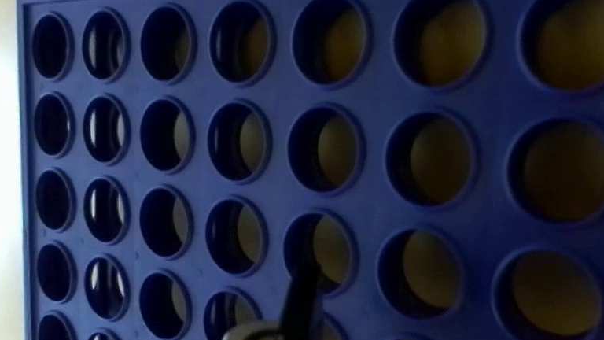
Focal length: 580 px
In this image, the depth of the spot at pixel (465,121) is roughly 137 millimeters.
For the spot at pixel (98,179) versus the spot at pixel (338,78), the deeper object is the spot at pixel (98,179).
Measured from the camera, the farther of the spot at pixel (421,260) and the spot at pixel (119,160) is the spot at pixel (119,160).
